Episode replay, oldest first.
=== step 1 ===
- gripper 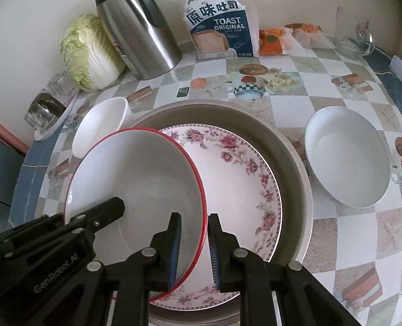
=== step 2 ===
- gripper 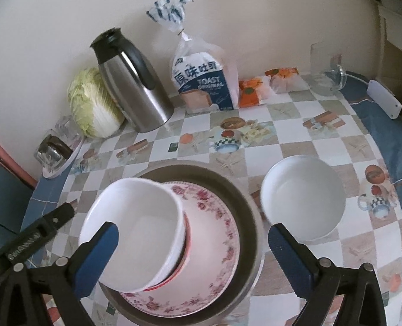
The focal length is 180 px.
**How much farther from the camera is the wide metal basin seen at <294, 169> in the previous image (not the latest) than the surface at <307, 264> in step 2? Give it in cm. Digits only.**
8.4

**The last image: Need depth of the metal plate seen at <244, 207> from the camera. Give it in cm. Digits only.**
20.9

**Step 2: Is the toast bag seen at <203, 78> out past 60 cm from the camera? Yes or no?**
No

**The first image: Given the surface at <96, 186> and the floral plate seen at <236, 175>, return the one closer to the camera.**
surface at <96, 186>

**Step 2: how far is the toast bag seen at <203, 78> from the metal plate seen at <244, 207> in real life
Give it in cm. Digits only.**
26.4

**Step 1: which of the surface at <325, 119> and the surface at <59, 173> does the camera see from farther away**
surface at <59, 173>

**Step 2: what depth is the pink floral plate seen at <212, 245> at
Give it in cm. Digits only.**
21.1

